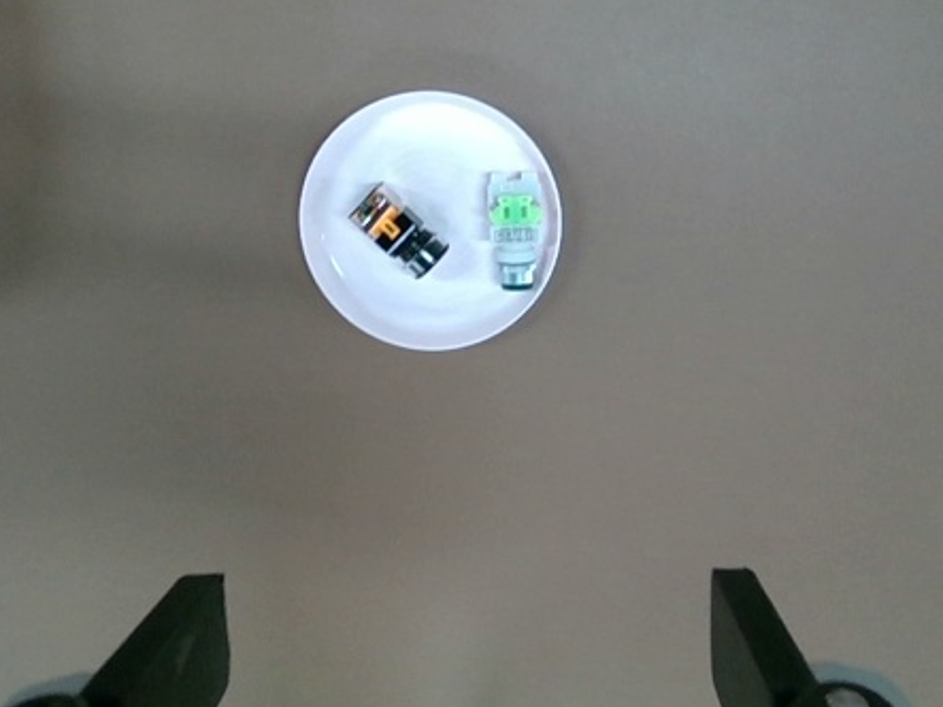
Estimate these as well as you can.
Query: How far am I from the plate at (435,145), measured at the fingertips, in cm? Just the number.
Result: 44.9
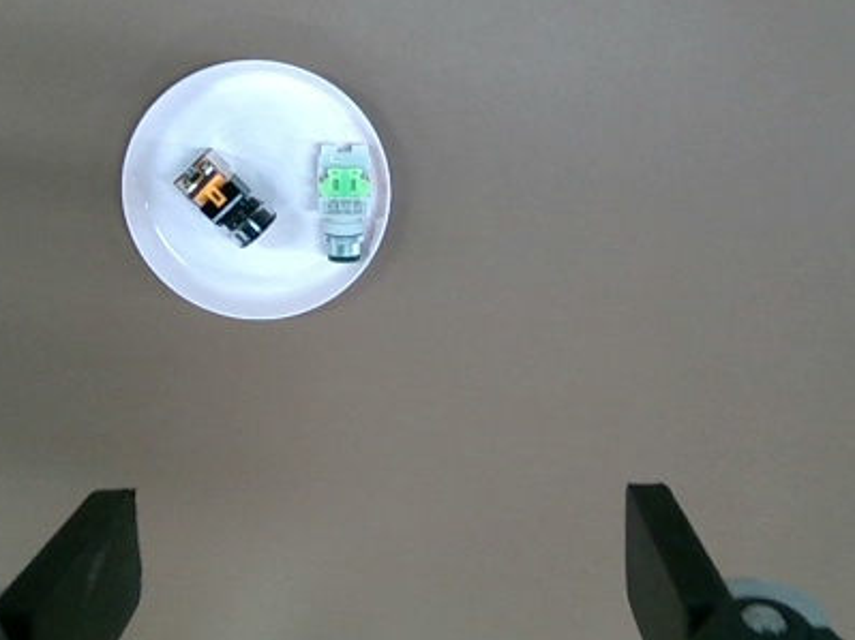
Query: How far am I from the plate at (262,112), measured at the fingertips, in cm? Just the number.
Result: 44.6
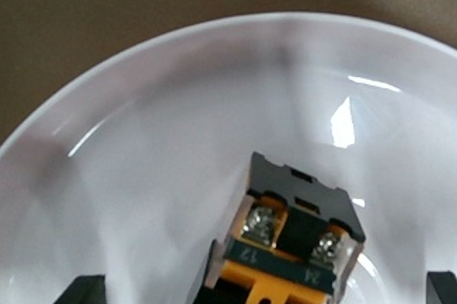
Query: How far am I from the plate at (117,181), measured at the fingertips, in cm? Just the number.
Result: 5.5
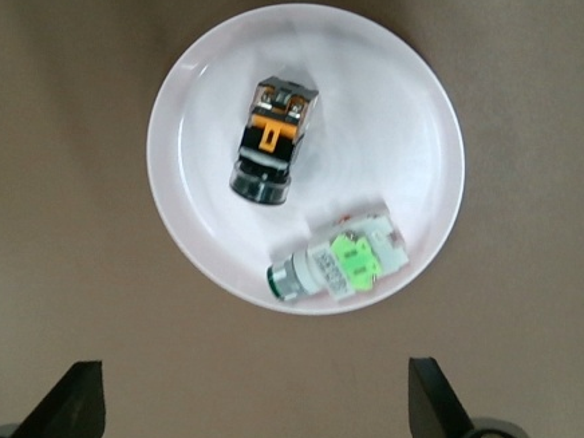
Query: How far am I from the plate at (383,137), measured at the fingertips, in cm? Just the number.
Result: 16.7
